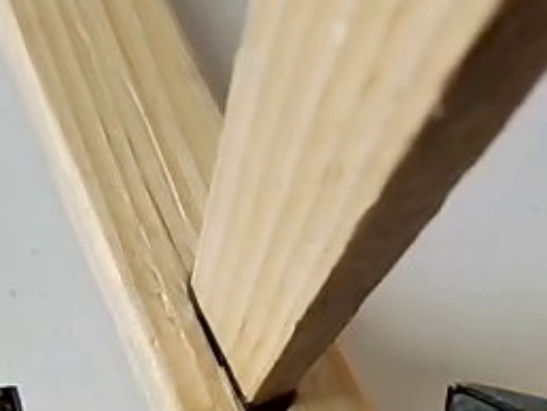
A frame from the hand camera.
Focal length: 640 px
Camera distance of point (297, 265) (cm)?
7.0 cm

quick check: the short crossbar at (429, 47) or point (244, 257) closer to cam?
the short crossbar at (429, 47)

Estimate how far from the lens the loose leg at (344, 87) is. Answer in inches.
2.1 in

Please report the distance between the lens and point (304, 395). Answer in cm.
10.9 cm

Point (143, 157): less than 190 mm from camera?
yep

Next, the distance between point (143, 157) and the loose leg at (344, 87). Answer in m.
0.083 m

